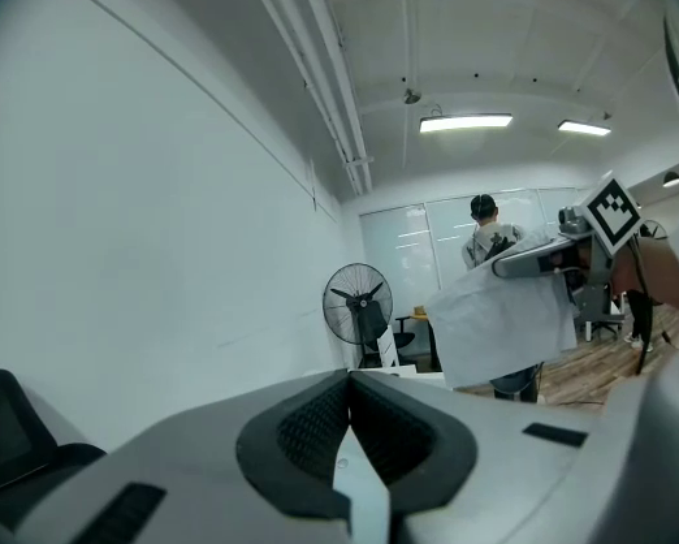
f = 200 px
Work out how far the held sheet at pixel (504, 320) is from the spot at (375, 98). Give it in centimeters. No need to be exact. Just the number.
325
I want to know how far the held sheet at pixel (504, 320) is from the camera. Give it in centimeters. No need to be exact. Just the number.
21
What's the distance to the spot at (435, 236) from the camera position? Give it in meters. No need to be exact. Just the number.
3.05
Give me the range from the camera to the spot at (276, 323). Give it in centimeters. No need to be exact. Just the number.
102
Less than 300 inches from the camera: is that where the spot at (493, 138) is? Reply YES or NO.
YES
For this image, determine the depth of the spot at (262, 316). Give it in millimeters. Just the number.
920
